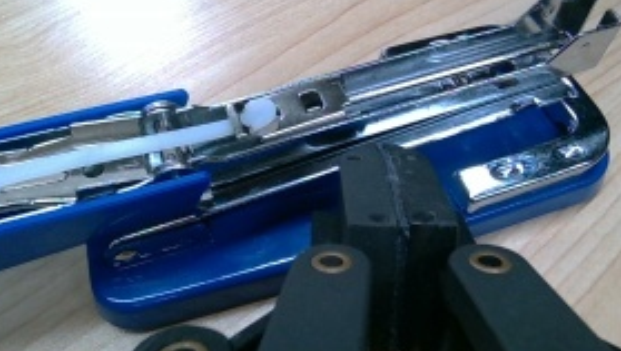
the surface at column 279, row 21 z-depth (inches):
7
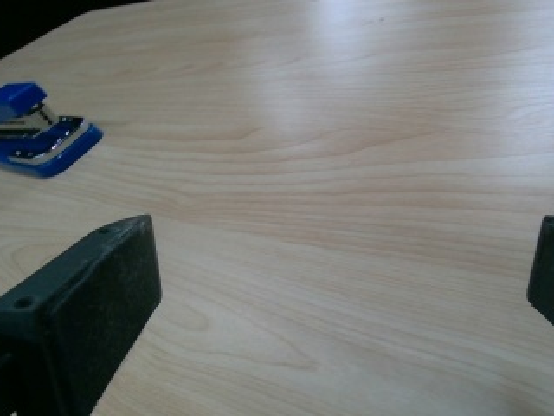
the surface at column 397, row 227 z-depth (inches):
6
